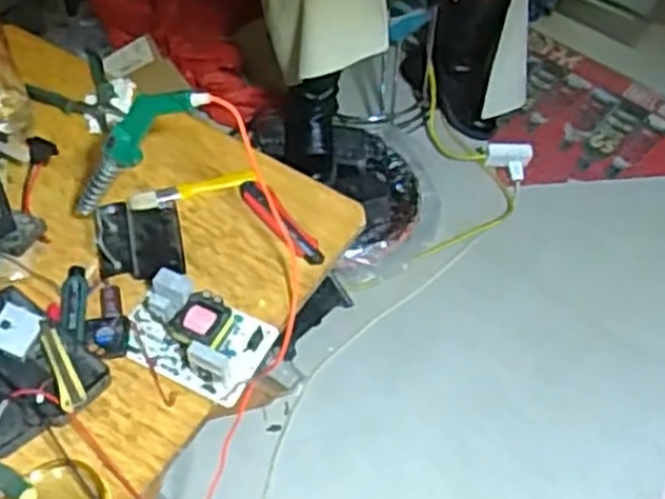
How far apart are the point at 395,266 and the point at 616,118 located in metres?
0.640

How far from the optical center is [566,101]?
6.150ft

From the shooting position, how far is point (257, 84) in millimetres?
1784

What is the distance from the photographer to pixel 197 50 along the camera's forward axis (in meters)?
1.852

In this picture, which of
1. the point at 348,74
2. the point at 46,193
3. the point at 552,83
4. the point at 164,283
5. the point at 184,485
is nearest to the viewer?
the point at 164,283

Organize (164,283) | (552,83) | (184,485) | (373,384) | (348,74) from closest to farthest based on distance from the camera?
(164,283) → (184,485) → (373,384) → (348,74) → (552,83)

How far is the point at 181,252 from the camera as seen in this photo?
99.7 centimetres

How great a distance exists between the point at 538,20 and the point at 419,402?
102.5 centimetres

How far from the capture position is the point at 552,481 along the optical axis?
1.413m

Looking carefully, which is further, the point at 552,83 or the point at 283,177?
the point at 552,83

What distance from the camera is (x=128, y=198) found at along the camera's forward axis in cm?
105.5

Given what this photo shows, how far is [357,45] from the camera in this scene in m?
1.361

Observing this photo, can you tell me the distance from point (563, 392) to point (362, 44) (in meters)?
0.711

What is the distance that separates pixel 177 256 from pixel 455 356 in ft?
2.318

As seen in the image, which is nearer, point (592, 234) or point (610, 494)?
point (610, 494)

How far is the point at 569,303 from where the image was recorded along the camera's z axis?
1.623m

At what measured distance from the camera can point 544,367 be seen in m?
1.532

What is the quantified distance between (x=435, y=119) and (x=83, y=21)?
818 millimetres

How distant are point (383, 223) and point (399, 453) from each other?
436 mm

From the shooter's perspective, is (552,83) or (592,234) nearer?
(592,234)

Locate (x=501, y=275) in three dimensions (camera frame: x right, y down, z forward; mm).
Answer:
(329, 51, 1635)

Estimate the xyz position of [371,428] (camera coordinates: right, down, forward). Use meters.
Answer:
(0.070, 0.319, 1.475)

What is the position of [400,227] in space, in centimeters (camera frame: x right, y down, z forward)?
(13.1, -4.2, 162.0)
